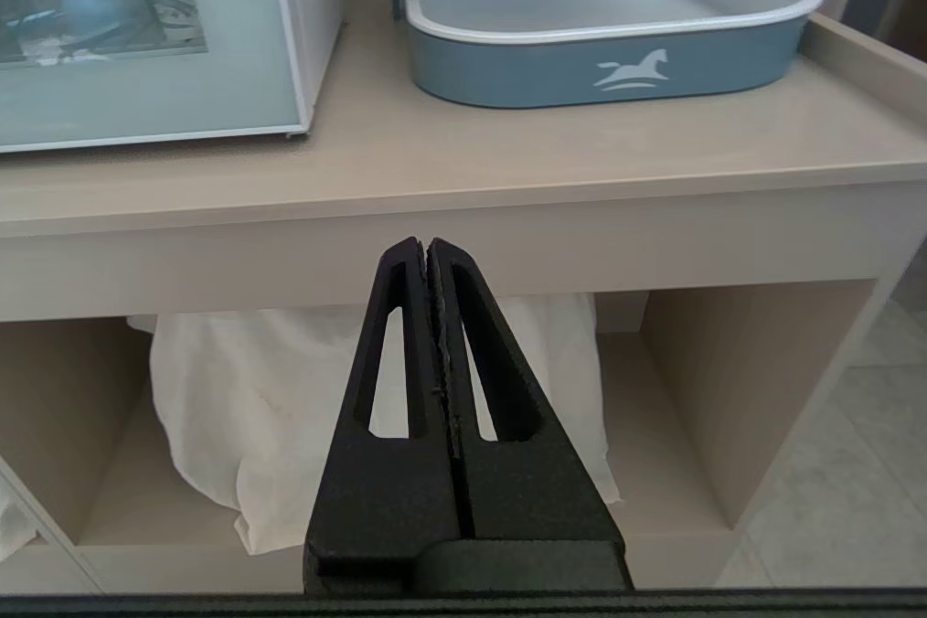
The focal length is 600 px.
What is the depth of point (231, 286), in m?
0.46
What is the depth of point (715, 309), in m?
0.71
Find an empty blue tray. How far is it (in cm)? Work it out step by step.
Pixel: (592, 61)
Endpoints: (409, 34), (802, 34)
Size in pixels = 802 - 409 = 393 px
True size ≈ 31.3 cm
Distance = focal length · true size / size in pixels = 600 · 31.3 / 393 = 47.8 cm
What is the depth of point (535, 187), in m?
0.40
